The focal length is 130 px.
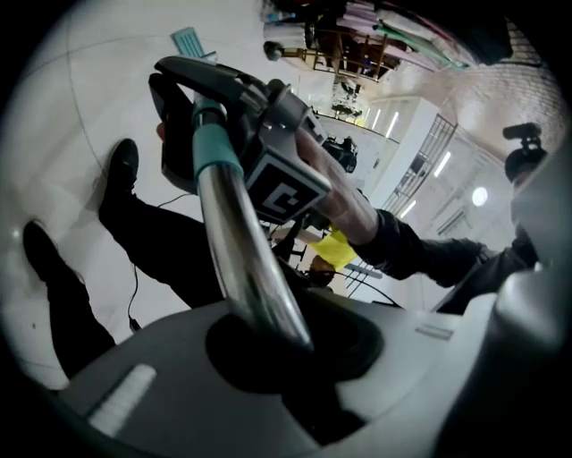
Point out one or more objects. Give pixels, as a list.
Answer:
- strip lights (444, 163)

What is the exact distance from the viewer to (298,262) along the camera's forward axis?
180.4 centimetres
